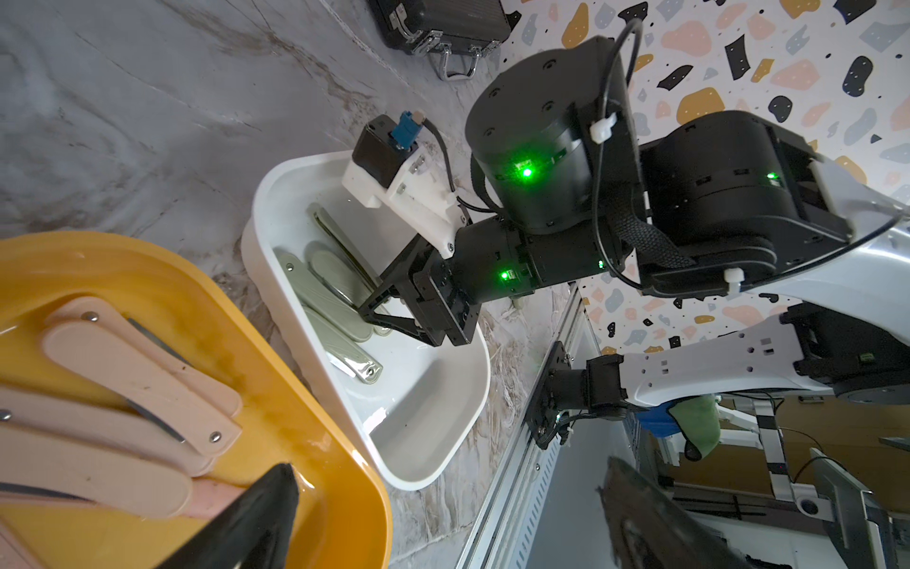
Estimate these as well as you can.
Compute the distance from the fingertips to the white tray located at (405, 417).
The white tray located at (405, 417) is 0.232 metres away.
